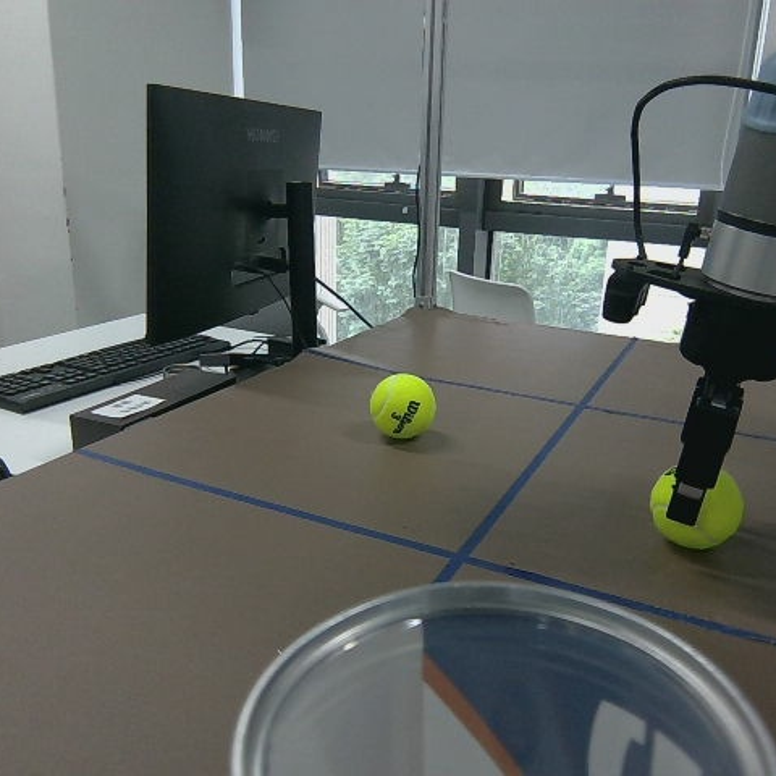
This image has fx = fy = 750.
Exceeds 10 centimetres in width: the ball near (401, 400)?
=> No.
Find the distance between the ball near (401, 400) and the camera. (Unit: centimeters) Answer in a sentence.
=> Its depth is about 75.6 centimetres.
